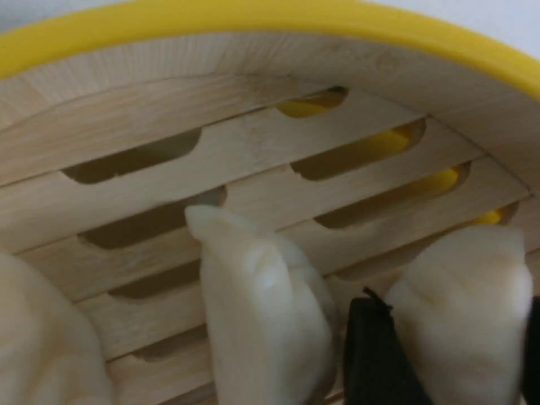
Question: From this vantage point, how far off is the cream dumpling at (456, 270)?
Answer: approx. 109 mm

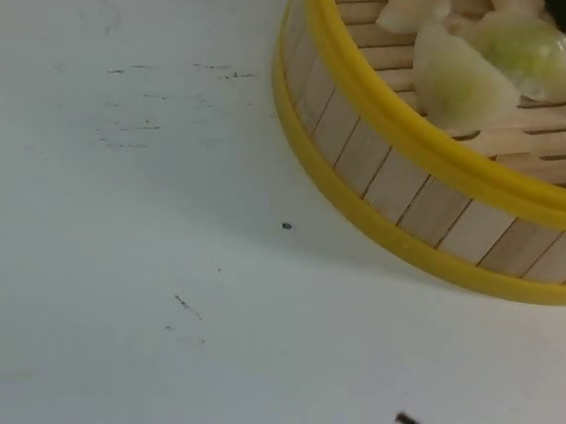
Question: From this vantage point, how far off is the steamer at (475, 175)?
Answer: approx. 357 mm

